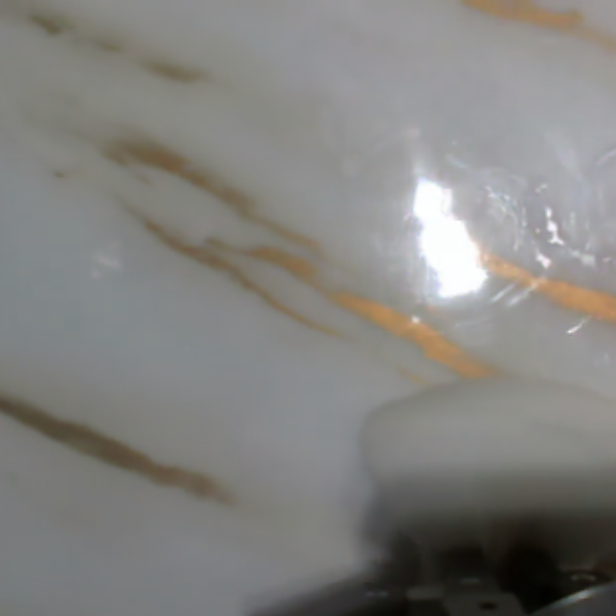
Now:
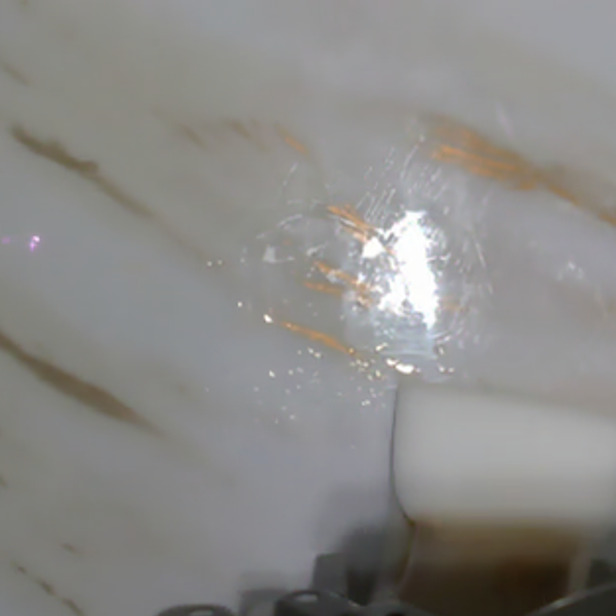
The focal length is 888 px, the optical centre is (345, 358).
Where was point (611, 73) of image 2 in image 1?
out of view
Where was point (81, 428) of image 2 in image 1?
out of view
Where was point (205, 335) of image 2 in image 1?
out of view
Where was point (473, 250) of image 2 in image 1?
out of view
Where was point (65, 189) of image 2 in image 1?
[545, 58]
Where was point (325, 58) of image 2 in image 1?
out of view
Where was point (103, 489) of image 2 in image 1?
out of view
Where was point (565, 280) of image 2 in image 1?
out of view
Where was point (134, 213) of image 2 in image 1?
out of view
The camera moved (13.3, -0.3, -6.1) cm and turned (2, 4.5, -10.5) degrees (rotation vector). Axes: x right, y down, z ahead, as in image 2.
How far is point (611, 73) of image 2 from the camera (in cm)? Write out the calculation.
Same point in image 1: out of view, so can't triangulate
Depth ≈ 28.2 cm
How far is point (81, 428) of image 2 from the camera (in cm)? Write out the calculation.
Same point in image 1: out of view, so can't triangulate
Depth ≈ 28.3 cm
